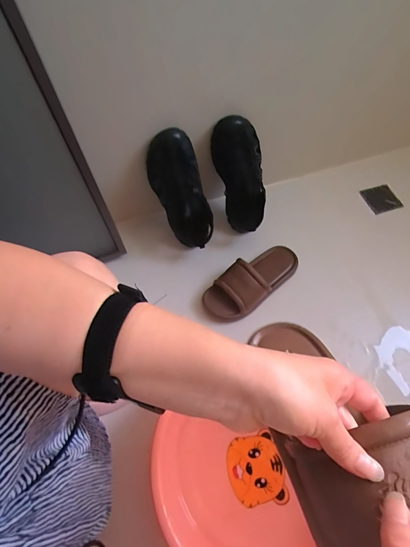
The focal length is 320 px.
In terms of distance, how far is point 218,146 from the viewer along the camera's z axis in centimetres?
74.5

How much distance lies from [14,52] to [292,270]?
71.6 centimetres

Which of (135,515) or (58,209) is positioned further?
(58,209)

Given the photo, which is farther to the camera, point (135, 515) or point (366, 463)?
point (135, 515)

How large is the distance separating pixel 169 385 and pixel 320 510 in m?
0.16

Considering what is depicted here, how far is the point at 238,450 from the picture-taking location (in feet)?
2.05

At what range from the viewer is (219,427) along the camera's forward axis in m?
0.64

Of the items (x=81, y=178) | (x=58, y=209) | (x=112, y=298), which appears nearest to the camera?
(x=112, y=298)

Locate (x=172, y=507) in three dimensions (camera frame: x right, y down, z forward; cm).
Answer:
(-5.1, 36.5, 49.4)

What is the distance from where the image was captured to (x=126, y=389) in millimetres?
217

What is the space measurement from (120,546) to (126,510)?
2.20 inches

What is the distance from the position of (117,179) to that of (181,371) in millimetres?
745

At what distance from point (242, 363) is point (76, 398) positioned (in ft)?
0.70

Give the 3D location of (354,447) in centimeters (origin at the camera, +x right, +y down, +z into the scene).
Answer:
(10.1, 11.7, 21.4)

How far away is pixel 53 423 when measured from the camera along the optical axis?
32.9 centimetres

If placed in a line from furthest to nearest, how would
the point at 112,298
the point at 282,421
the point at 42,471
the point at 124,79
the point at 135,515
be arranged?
the point at 135,515 → the point at 124,79 → the point at 42,471 → the point at 112,298 → the point at 282,421

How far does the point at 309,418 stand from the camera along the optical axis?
0.20 meters

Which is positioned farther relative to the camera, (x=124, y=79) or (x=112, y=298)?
(x=124, y=79)

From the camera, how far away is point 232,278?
2.486 ft

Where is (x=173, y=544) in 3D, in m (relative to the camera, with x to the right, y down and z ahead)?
(-0.047, 0.397, 0.466)

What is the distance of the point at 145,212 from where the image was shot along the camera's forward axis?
0.92 metres

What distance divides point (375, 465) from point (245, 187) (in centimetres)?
66.4

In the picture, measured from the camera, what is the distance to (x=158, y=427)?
540 millimetres
